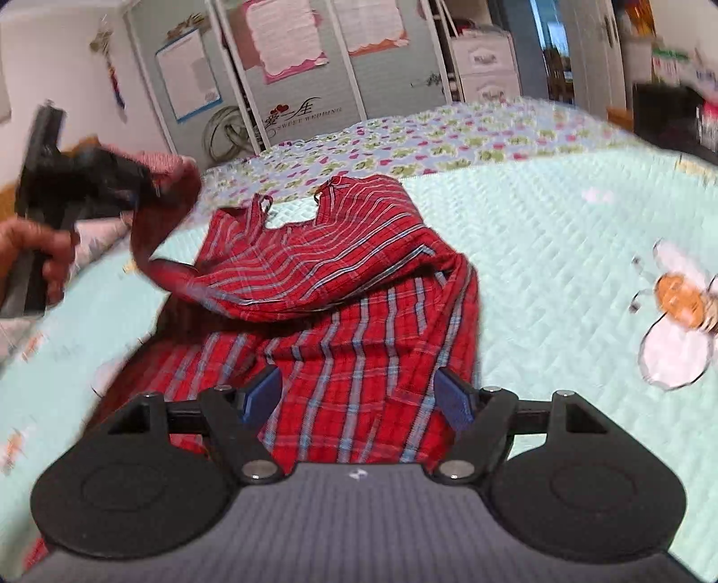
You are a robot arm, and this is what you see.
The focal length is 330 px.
### Depth to the point at 451,159, please.
1) 1.12 metres
2) 0.56 metres
2

### Give the depth of the point at 264,45 relative to the camera.
1) 1.55 metres
2) 3.68 metres
3) 2.39 metres
1

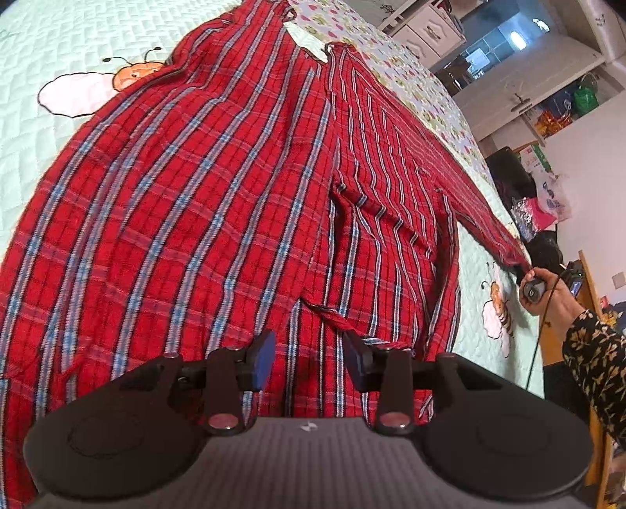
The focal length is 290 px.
### Depth to the point at 106,215, please.
1) 0.08 metres
2) 0.13 metres
2

### Give the depth of the point at 346,180 relative to the camera.
1) 0.54 metres
2) 0.37 metres
3) 0.25 metres
3

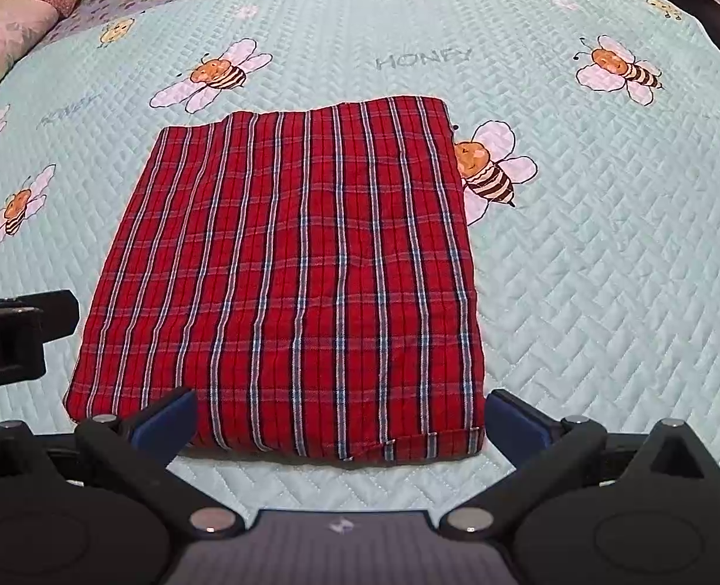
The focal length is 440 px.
### Depth to the point at 146,93, please.
1) 0.53 metres
2) 0.34 metres
1

### Give the depth of the point at 107,386 relative to the camera.
1) 0.27 metres
2) 0.13 metres
1

